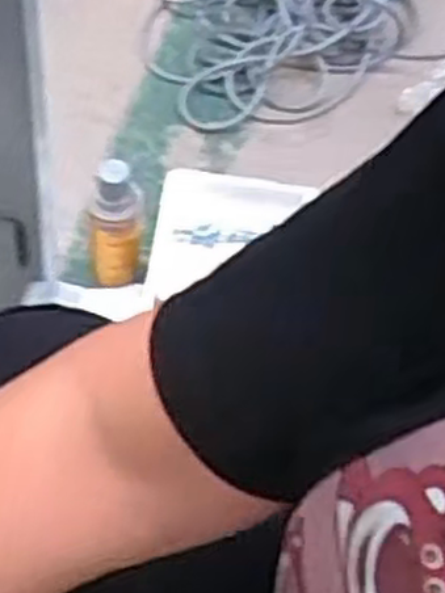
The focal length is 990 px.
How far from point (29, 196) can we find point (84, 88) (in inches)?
20.00

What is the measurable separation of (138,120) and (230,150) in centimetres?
12.0

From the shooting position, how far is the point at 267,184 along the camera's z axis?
112.5cm

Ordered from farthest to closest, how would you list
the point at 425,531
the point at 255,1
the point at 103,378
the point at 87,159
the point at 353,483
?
the point at 255,1 → the point at 87,159 → the point at 103,378 → the point at 353,483 → the point at 425,531

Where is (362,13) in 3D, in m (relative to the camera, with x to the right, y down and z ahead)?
(0.189, -0.381, 1.327)

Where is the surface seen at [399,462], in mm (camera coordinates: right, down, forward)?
(45, 43, 266)

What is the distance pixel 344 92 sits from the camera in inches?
50.33

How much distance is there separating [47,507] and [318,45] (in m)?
1.024

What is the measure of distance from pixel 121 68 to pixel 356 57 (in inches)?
12.38

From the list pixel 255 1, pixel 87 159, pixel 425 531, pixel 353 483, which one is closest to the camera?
pixel 425 531

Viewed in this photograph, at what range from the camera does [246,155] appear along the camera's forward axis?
121.5 cm

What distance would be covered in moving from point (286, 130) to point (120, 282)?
32.4cm

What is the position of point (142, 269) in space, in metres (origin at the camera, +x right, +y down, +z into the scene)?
(-0.091, -0.031, 1.122)

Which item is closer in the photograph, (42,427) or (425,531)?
(425,531)

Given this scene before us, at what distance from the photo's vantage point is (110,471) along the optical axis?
0.370 metres

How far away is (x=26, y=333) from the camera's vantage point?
0.694m

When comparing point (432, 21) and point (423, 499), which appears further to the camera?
point (432, 21)

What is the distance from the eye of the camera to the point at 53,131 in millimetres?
1173

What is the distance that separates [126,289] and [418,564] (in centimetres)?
82.3

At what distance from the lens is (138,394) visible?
35.2 centimetres

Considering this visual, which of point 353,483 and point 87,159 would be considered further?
point 87,159

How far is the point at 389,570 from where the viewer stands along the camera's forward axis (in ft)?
0.855

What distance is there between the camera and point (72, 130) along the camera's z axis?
3.978 feet
